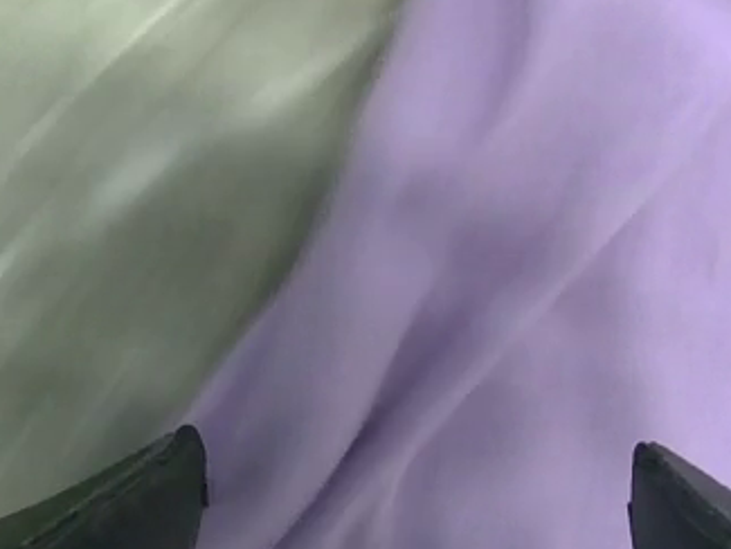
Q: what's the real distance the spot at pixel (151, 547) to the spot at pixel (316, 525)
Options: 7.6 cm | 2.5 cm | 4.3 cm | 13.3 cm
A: 7.6 cm
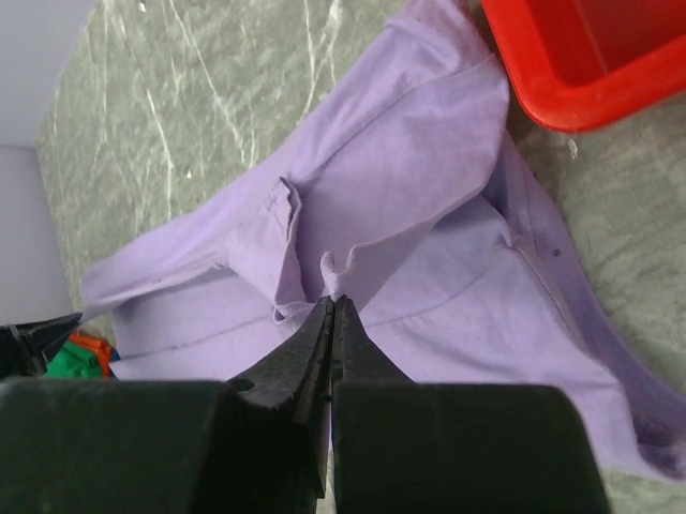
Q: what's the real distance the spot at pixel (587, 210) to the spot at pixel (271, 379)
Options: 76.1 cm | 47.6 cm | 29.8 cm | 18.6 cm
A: 18.6 cm
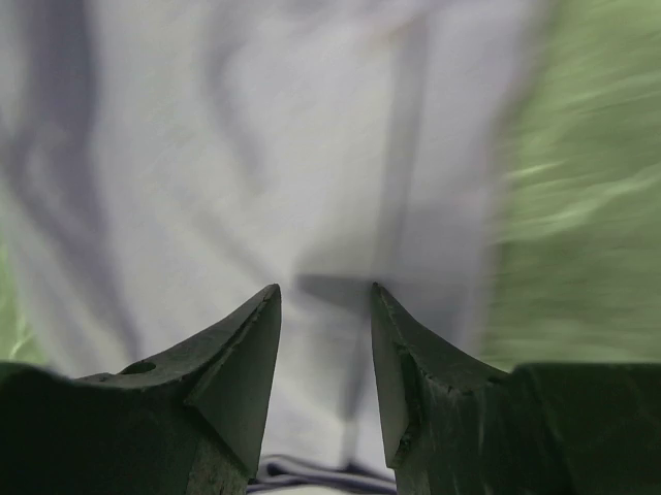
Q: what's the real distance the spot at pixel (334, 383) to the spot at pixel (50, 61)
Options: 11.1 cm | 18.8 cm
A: 18.8 cm
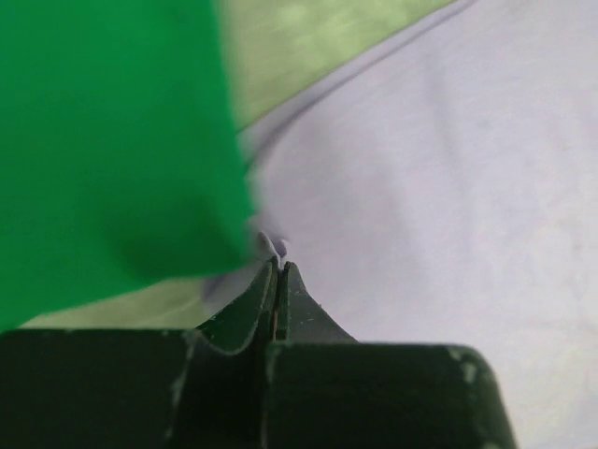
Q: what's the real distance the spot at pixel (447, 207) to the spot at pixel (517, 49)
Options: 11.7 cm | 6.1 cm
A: 11.7 cm
